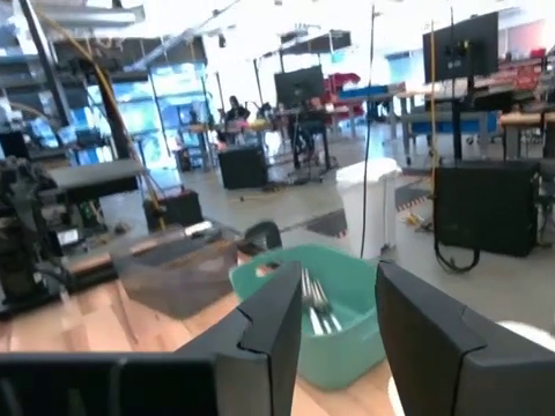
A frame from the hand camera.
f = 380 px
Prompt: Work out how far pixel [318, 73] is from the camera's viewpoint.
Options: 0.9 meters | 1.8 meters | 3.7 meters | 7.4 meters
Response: 3.7 meters

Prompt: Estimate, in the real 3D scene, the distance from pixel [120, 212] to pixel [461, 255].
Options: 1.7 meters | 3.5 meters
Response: 3.5 meters

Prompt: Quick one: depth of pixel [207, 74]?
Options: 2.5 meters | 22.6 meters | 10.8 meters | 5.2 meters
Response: 5.2 meters

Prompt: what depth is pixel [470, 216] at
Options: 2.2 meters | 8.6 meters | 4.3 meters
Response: 2.2 meters

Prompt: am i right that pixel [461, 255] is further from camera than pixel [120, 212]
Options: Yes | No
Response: No

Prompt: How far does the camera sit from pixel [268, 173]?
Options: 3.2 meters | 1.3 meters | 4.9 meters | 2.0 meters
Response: 4.9 meters

